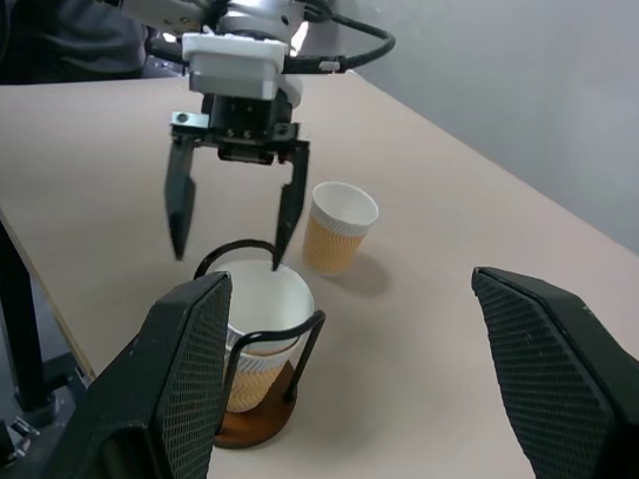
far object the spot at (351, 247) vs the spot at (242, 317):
the spot at (351, 247)
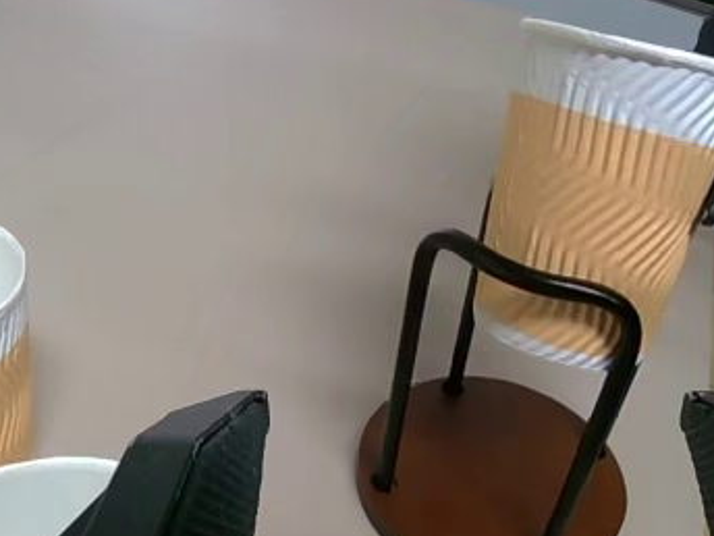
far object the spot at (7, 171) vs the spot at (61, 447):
the spot at (7, 171)
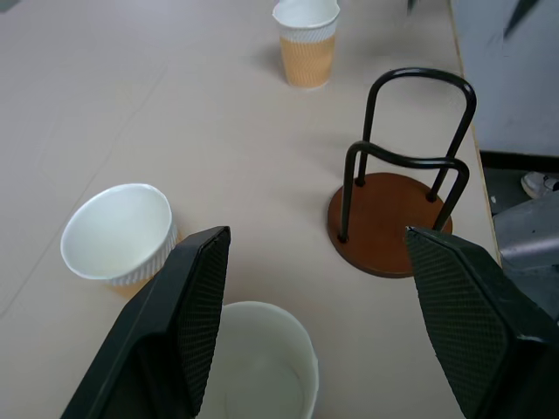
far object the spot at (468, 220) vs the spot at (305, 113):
the spot at (305, 113)
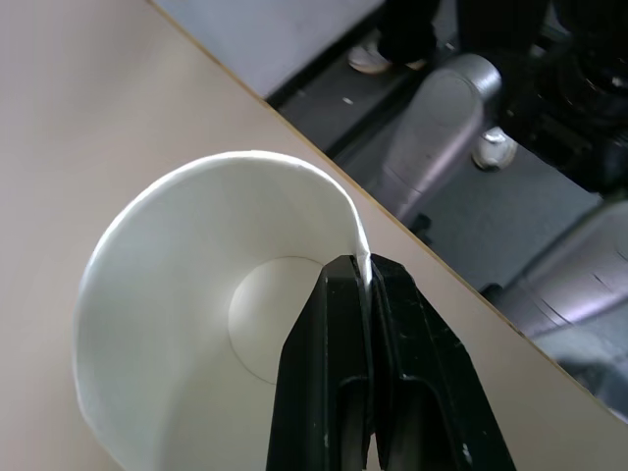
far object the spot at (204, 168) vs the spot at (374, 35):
the spot at (374, 35)
